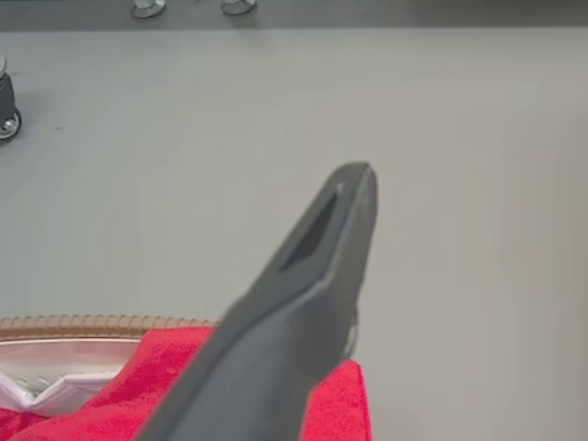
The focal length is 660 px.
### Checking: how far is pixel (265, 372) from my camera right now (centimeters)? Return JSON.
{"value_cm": 7.9}

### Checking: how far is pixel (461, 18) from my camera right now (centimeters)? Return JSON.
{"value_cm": 69.6}

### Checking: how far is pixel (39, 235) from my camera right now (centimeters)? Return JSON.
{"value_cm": 65.1}

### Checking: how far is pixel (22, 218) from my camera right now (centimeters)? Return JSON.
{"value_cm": 66.7}

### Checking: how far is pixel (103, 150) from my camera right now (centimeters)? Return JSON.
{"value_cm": 69.5}

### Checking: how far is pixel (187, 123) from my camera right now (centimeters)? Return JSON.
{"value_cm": 69.2}

